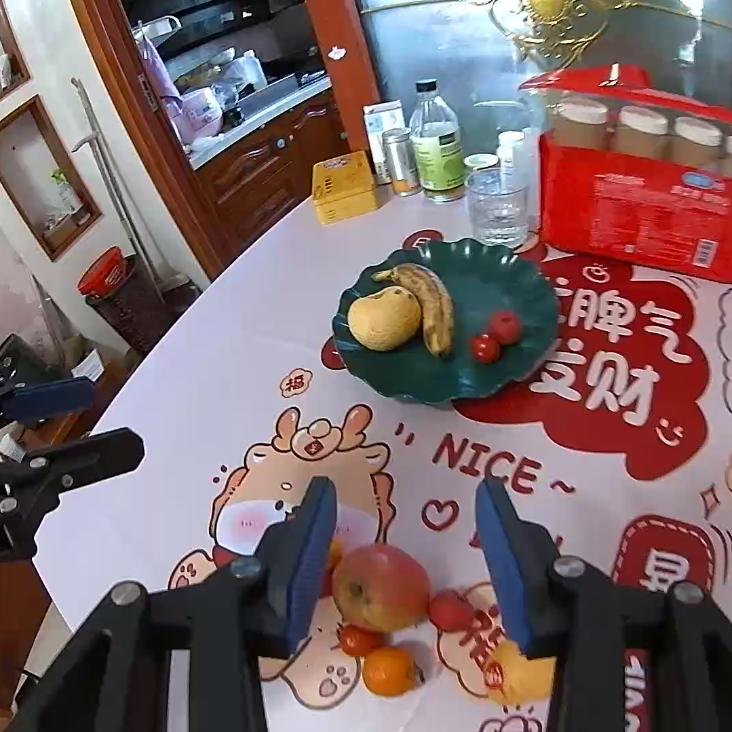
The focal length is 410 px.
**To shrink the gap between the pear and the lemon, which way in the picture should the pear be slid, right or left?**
Right

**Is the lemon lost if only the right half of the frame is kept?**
No

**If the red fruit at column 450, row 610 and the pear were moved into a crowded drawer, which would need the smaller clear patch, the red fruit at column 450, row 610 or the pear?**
The red fruit

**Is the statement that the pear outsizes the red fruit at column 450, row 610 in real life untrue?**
No

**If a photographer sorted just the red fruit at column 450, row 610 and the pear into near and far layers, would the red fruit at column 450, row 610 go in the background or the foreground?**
The foreground

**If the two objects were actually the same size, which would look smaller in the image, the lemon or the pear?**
The pear

